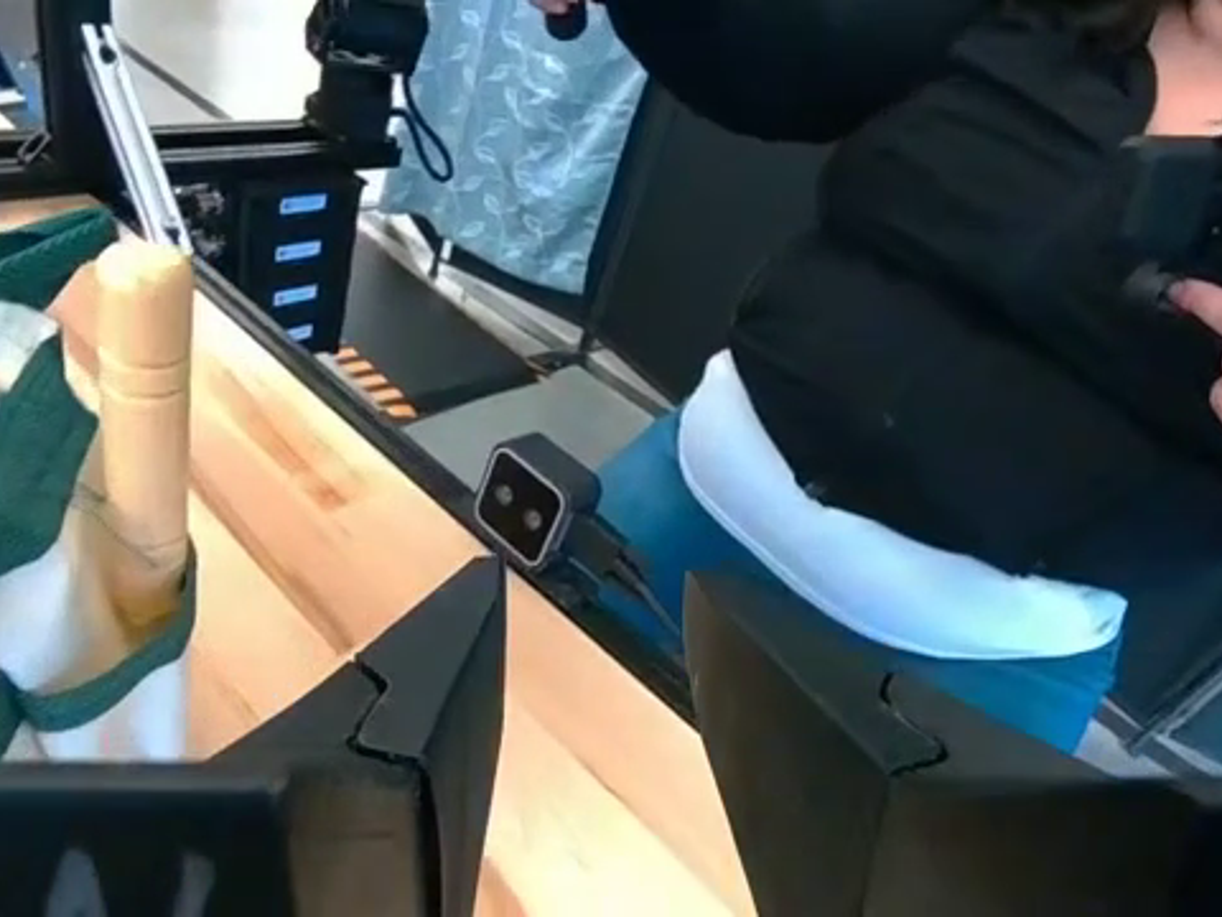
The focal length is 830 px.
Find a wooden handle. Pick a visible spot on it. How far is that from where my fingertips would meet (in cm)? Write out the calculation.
Where the fingertips would meet: at (598, 609), depth ≈ 11.0 cm
Wooden handle: at (146, 276), depth ≈ 15.4 cm
Forward = object depth − fingertip depth = 15.4 − 11.0 = 4.4 cm
Right of the fingertips ≈ -8.1 cm
Down from the fingertips ≈ -5.5 cm
Distance = √(forward² + right² + down²) = √(4.4² + (-8.1)² + (-5.5)²) = 10.7 cm
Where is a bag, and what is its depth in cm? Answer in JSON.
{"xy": [3, 673], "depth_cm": 16.5}
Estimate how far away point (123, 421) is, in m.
0.171
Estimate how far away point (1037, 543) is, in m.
0.594
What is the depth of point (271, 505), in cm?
38.1
